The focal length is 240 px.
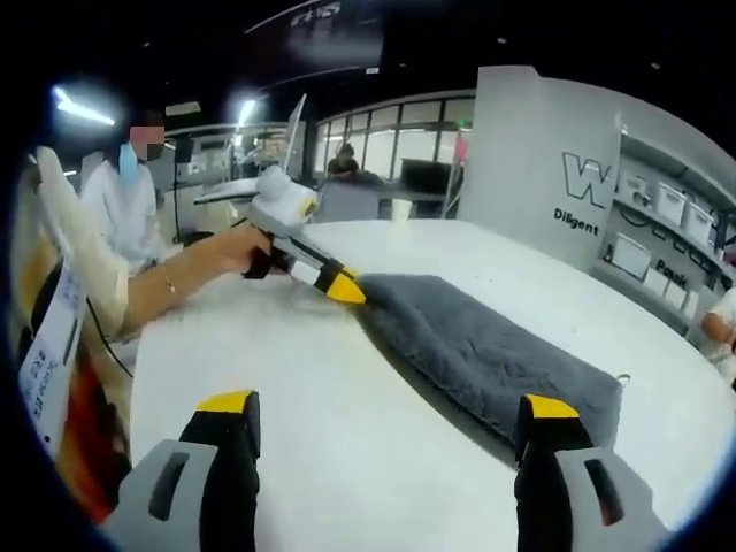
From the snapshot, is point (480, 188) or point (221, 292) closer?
point (221, 292)

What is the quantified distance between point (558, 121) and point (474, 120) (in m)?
1.016

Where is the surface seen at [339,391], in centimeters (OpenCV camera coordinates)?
(-3.8, 9.6, 20.8)

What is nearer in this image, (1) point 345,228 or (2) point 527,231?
(1) point 345,228

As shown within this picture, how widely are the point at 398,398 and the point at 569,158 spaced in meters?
2.789

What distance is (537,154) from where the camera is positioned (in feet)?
6.251

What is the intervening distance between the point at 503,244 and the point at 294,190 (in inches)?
31.55

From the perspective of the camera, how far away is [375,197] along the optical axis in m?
2.206

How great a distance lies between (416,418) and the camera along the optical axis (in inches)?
7.48

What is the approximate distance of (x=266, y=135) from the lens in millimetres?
4585

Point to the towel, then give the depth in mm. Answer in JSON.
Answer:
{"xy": [489, 345], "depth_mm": 251}

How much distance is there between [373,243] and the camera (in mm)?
612

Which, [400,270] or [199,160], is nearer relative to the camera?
[400,270]

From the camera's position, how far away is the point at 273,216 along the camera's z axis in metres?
0.256

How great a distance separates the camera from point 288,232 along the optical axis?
10.82 inches

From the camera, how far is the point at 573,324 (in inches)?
14.13

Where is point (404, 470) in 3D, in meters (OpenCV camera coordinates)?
(0.017, 0.137, 0.143)

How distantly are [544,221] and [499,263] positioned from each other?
2139mm
